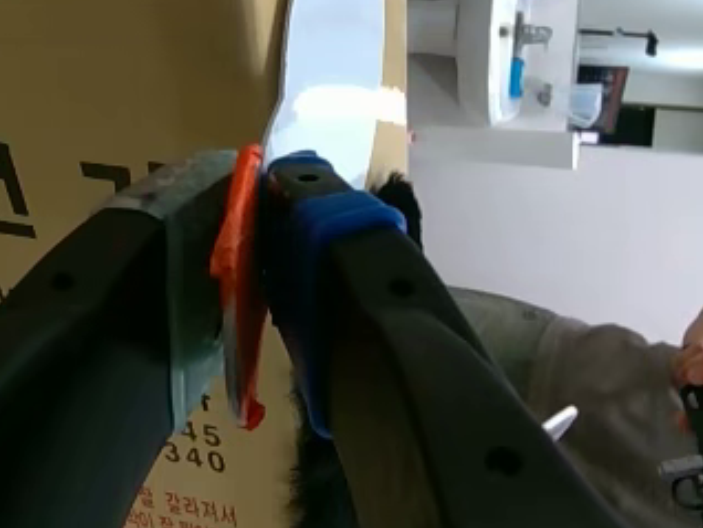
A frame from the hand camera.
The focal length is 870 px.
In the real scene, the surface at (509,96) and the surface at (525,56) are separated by 15 centimeters, point to point.
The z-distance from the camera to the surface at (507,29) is 224 centimeters.
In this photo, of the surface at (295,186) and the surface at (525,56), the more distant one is the surface at (525,56).
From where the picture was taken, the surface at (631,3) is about 246 centimeters away.
